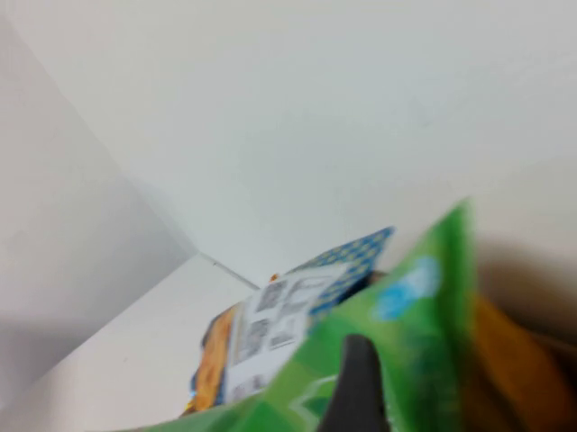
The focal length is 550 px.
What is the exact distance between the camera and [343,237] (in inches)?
17.06

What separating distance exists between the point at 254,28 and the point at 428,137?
13.6 centimetres

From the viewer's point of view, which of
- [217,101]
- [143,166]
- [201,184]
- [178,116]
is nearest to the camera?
[217,101]

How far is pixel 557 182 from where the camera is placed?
221mm

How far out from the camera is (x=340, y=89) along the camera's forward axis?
0.30 metres

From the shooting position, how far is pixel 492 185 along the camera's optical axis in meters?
0.25

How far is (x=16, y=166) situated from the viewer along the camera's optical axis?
1.20 metres

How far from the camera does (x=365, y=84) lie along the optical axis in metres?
0.28

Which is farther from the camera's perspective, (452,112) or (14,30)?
(14,30)

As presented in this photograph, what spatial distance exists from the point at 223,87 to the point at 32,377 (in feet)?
3.69

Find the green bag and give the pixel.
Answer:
(411, 305)

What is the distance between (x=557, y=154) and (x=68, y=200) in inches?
47.50

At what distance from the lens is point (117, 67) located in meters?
0.67

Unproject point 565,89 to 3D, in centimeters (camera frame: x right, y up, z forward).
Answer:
(9.7, 4.8, 19.2)

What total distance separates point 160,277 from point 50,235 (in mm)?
281

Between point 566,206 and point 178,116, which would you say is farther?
point 178,116

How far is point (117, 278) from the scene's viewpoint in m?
1.35

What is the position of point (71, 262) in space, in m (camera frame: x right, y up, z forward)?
(-0.504, -0.081, 1.291)
